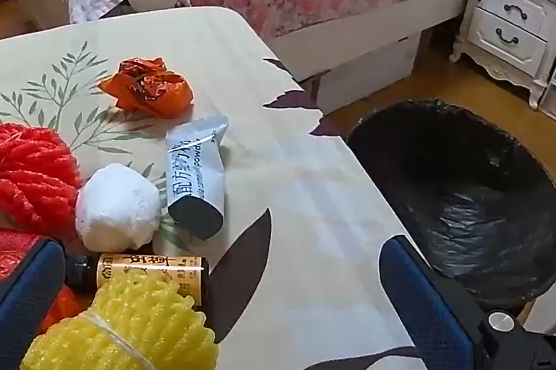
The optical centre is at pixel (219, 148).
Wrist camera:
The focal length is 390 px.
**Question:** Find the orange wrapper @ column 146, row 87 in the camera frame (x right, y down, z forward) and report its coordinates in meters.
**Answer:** -0.053, -0.032, 0.262

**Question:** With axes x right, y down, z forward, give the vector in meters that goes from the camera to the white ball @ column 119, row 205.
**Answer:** -0.048, 0.033, 0.171

